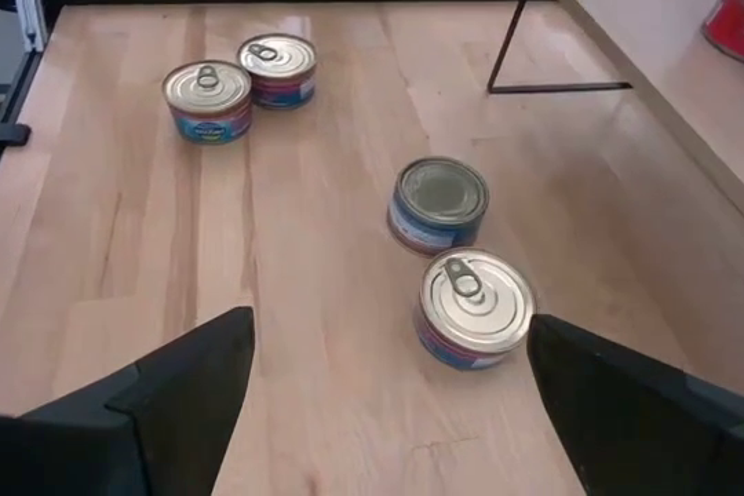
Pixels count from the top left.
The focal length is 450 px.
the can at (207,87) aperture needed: 7.7 centimeters
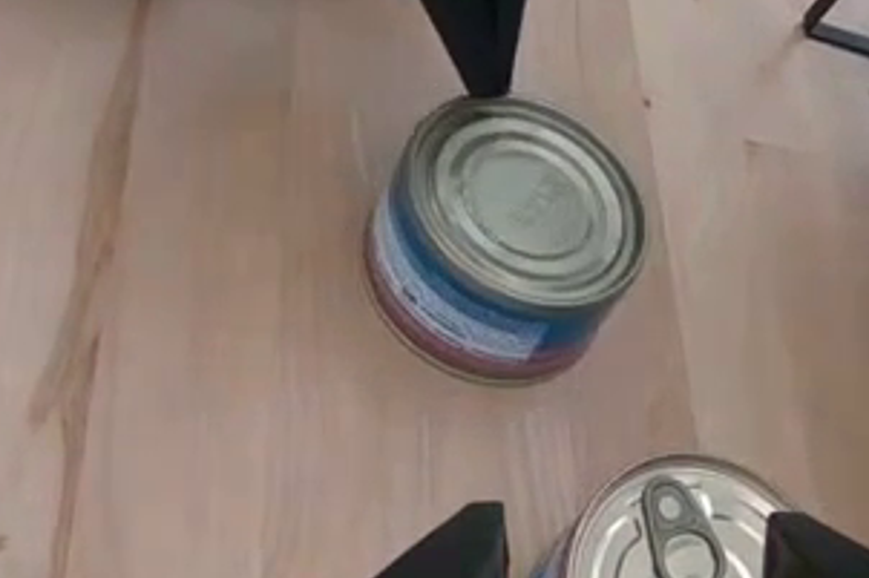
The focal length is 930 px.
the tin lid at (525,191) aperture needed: 7.7 centimeters
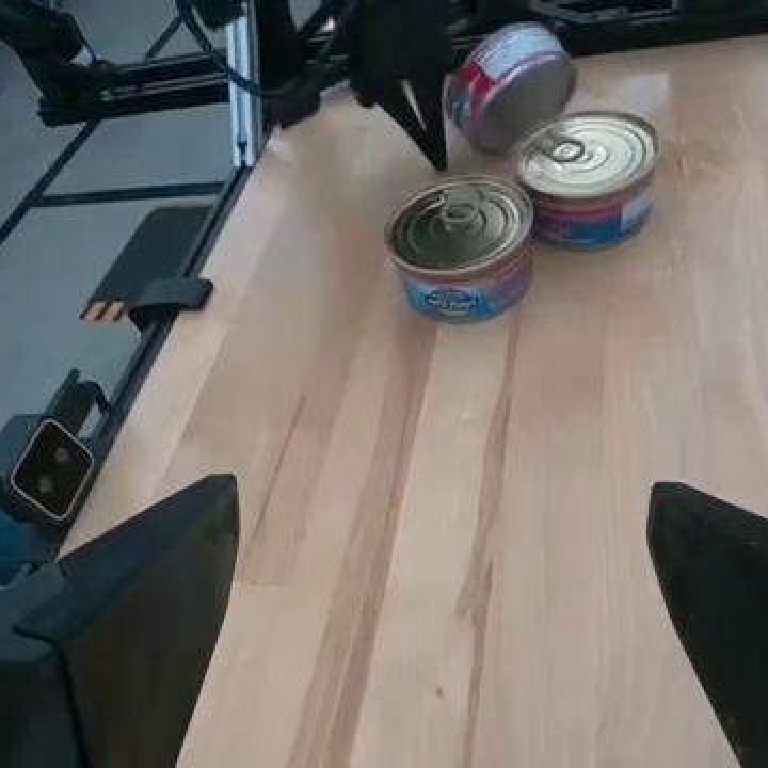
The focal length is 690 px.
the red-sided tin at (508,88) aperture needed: 7.6 centimeters
